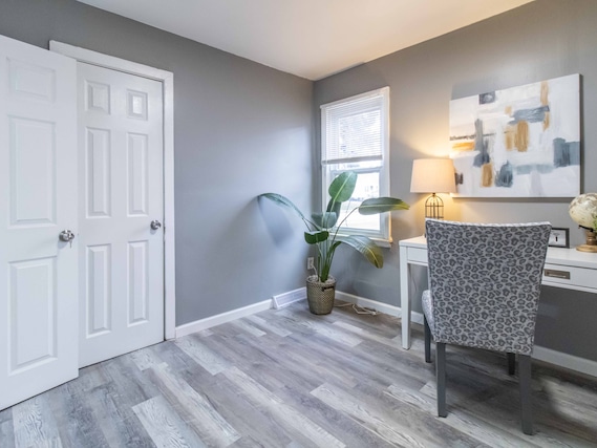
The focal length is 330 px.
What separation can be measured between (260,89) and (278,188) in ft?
3.15

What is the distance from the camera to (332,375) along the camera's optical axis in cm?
207

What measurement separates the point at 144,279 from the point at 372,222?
2117mm

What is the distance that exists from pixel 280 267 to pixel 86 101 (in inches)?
84.2

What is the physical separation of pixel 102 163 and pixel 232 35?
1.40 meters

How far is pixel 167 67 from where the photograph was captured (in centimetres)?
250

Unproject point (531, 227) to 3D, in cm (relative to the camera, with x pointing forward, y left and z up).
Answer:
(144, -100, -1)

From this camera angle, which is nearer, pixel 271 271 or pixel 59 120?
pixel 59 120

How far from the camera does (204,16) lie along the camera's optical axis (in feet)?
7.55

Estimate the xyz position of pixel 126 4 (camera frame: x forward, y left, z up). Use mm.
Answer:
(2144, 1134, 1444)

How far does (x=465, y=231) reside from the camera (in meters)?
1.54

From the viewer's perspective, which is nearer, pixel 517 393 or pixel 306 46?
pixel 517 393

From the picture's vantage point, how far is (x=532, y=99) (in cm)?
223

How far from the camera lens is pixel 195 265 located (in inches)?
108

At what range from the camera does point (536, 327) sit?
229cm

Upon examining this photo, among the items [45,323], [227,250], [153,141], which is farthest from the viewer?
[227,250]

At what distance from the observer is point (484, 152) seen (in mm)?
2451

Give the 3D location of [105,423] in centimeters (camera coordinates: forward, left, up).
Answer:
(162, 96, -99)

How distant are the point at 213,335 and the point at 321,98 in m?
2.63

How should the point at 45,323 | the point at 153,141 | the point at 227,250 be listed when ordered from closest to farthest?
the point at 45,323, the point at 153,141, the point at 227,250

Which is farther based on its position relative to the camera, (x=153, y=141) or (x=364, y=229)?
(x=364, y=229)

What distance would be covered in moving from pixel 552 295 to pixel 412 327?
1.02m

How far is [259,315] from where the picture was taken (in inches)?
122
